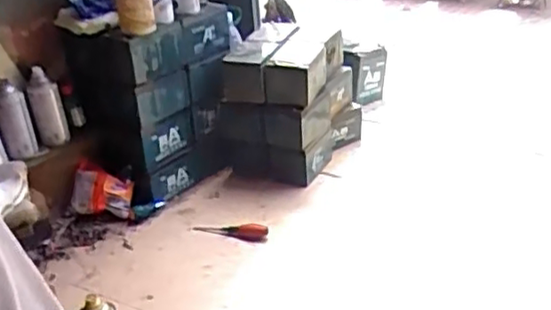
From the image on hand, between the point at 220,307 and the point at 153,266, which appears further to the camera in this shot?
the point at 153,266

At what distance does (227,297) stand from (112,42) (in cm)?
55.4

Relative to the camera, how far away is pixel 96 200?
140.2 centimetres

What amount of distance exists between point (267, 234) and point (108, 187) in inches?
14.05

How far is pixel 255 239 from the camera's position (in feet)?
4.417

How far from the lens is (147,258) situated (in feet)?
4.306

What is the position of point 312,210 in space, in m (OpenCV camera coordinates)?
(0.082, 0.125, 1.464)

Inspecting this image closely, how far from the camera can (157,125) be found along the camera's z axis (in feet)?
4.902

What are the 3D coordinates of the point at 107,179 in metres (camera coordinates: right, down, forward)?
(-0.354, 0.053, 1.420)

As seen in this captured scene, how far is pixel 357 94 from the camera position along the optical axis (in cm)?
202.0

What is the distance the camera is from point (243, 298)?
118.6cm

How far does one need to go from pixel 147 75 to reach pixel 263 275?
19.64 inches

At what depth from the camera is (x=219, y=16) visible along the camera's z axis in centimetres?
144.3

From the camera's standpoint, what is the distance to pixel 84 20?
134.1 cm

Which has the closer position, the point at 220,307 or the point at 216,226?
the point at 220,307

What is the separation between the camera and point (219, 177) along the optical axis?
155.4cm

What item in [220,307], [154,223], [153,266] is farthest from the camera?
[154,223]

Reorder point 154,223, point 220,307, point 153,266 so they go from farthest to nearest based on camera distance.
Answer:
1. point 154,223
2. point 153,266
3. point 220,307

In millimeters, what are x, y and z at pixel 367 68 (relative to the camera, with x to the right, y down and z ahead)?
(270, -253, 1932)

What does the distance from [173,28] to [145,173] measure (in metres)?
0.317

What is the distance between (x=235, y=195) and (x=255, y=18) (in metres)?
0.431

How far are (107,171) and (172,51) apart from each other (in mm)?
313
